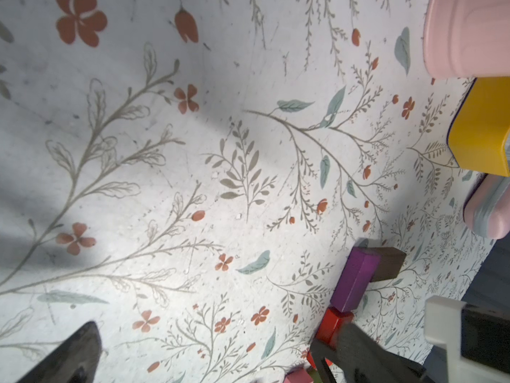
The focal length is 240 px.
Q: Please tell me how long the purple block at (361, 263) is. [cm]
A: Around 5.9cm.
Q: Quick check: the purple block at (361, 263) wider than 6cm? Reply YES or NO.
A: NO.
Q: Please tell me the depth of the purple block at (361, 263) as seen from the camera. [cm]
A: Around 22.0cm.
